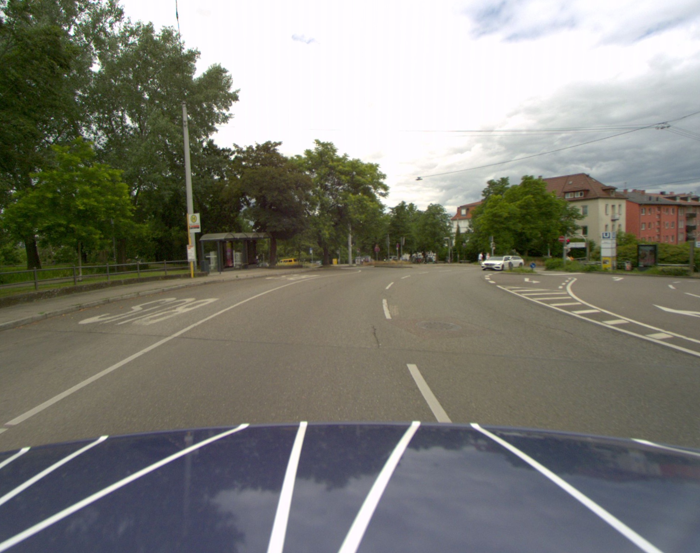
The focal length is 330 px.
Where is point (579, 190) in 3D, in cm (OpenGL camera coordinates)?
(4087, 1577, -6620)

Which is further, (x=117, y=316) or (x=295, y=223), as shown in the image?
(x=295, y=223)

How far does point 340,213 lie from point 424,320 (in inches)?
953

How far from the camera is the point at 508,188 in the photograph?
204ft

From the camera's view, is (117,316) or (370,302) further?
(370,302)

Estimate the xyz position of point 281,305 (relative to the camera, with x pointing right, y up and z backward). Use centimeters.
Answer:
(-220, -89, -1028)

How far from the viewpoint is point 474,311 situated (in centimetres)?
1001

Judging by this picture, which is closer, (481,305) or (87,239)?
(481,305)

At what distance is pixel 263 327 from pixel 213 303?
392 centimetres

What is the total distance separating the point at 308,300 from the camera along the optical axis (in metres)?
11.4

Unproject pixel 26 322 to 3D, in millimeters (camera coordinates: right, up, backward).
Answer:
(-7444, -1074, -6752)

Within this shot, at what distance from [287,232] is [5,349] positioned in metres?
21.8

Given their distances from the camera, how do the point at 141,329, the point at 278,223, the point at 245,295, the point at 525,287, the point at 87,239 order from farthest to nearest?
1. the point at 278,223
2. the point at 525,287
3. the point at 87,239
4. the point at 245,295
5. the point at 141,329

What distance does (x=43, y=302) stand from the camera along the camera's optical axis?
9120 mm

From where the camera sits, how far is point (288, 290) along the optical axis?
1365cm

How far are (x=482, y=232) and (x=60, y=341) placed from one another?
59886 mm

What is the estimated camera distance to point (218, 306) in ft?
31.9

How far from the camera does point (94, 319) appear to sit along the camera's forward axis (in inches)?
307

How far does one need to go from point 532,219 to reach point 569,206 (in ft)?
35.7

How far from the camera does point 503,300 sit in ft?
41.3

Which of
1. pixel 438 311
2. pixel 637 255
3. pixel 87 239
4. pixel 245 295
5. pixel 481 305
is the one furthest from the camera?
pixel 637 255

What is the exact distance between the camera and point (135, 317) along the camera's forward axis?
321 inches

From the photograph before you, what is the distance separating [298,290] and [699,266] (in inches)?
1498
